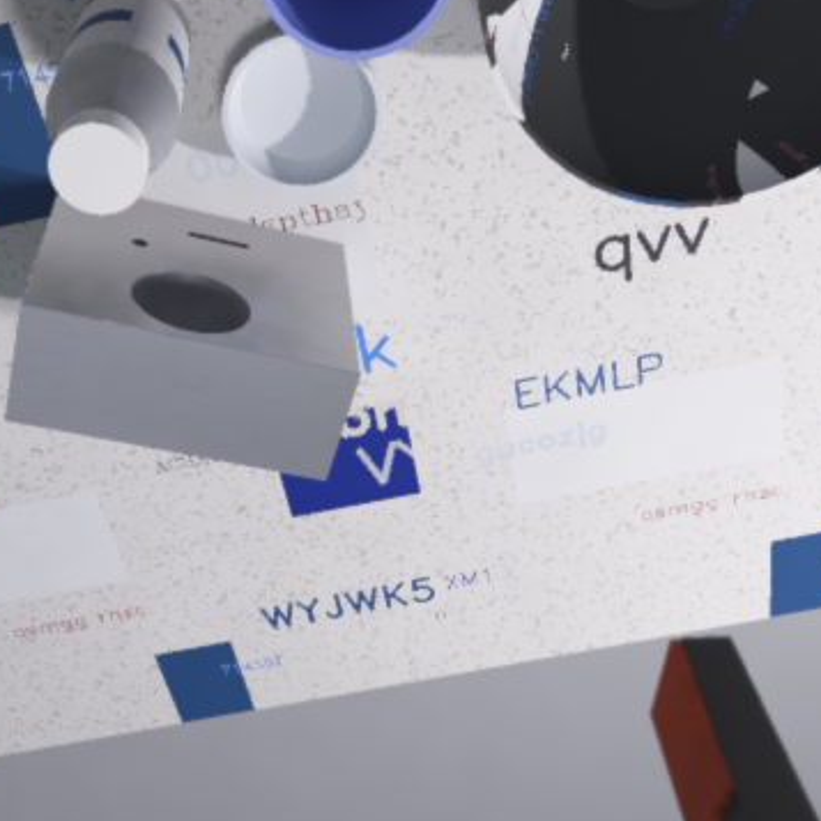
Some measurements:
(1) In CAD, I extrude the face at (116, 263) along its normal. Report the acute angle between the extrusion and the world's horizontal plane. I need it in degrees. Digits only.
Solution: 0
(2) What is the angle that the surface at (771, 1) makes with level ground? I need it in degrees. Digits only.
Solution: 42
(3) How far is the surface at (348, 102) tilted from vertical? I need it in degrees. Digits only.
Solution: 90
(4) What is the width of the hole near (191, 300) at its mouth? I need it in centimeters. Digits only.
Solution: 5
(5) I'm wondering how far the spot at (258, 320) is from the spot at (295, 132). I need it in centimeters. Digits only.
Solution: 10
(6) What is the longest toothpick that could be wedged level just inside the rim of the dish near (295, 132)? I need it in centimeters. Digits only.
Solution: 6
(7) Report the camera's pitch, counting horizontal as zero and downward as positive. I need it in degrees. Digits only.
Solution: 56
